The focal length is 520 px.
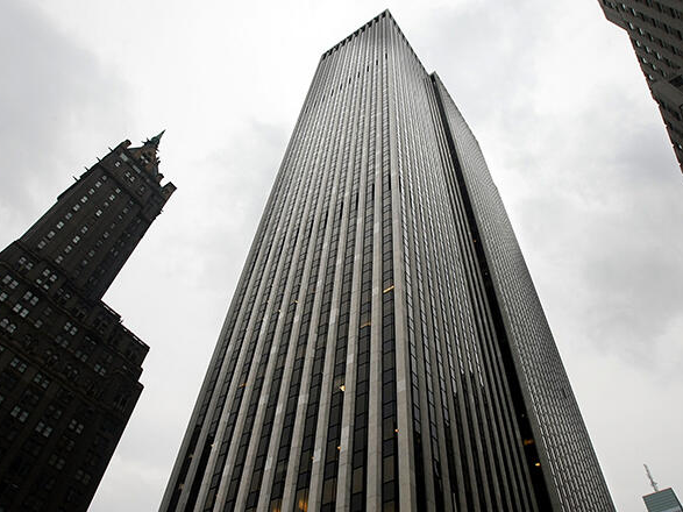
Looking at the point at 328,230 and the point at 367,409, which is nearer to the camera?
the point at 367,409

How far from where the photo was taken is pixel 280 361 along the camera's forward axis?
61.7 m

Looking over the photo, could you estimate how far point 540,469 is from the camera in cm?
6849

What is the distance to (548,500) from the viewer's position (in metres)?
64.5

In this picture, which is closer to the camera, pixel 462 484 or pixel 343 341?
pixel 462 484

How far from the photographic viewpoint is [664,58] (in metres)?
72.2

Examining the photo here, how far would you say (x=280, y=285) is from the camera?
76835 millimetres

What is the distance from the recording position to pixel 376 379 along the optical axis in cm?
4810

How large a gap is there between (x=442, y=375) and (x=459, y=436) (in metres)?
6.87

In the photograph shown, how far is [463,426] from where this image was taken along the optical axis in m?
50.2

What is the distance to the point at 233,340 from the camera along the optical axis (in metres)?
73.9

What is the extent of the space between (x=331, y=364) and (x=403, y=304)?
9957mm

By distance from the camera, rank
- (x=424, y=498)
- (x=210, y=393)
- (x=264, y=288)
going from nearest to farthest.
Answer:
(x=424, y=498) → (x=210, y=393) → (x=264, y=288)

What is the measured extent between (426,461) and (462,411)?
12.7m

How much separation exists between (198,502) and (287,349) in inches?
728

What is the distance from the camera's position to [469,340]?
68.6 meters

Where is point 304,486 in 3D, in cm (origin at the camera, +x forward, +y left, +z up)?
(4380, 308, -1946)

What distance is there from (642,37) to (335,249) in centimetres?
5714

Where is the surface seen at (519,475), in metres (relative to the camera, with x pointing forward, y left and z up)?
(58.70, -20.76, -25.58)

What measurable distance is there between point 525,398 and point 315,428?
42.9 meters

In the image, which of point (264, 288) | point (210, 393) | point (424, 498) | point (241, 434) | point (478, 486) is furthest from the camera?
point (264, 288)

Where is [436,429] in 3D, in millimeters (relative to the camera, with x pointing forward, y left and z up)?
(45477, -8537, -15526)

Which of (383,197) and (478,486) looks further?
(383,197)
